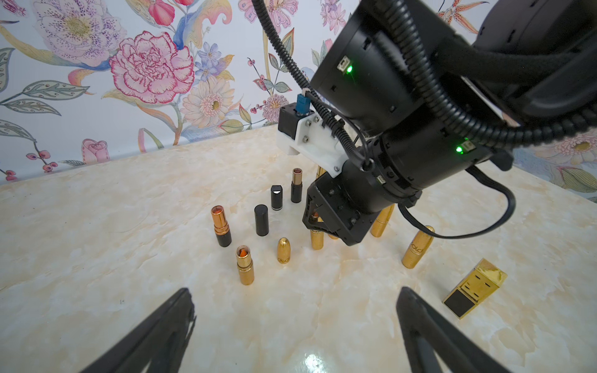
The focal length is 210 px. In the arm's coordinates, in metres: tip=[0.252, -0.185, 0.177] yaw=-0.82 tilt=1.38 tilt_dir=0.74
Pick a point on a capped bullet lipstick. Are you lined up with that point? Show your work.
Capped bullet lipstick: pixel (417, 247)
Going straight down, the gripper lands: below the image
Error right in the image ≈ 0.166 m
Error up in the image ≈ 0.122 m
Image right, in the arm's axes = (cos(yaw), sin(yaw)) = (cos(-0.82), sin(-0.82)) = (0.682, -0.731)
Image up, in the arm's axes = (-sin(yaw), cos(yaw)) = (0.731, 0.682)
Move = error right × image right + error up × image up = 0.166 × (0.682, -0.731) + 0.122 × (0.731, 0.682) = (0.202, -0.038) m
Goal = tip + move = (0.252, -0.185) + (0.202, -0.038) = (0.454, -0.223) m
Length of the move = √(0.202² + (-0.038)²) = 0.206 m
Lined up (within 0.02 m)? 0.206 ≥ 0.02, so no
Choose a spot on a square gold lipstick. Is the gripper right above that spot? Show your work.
Square gold lipstick: pixel (475, 287)
Going straight down, the gripper lands: below the image
Error right in the image ≈ 0.203 m
Error up in the image ≈ 0.069 m
Image right, in the arm's axes = (cos(yaw), sin(yaw)) = (cos(-0.82), sin(-0.82)) = (0.682, -0.731)
Image up, in the arm's axes = (-sin(yaw), cos(yaw)) = (0.731, 0.682)
Move = error right × image right + error up × image up = 0.203 × (0.682, -0.731) + 0.069 × (0.731, 0.682) = (0.189, -0.101) m
Goal = tip + move = (0.252, -0.185) + (0.189, -0.101) = (0.441, -0.286) m
Length of the move = √(0.189² + (-0.101)²) = 0.214 m
Lined up (within 0.02 m)? 0.214 ≥ 0.02, so no
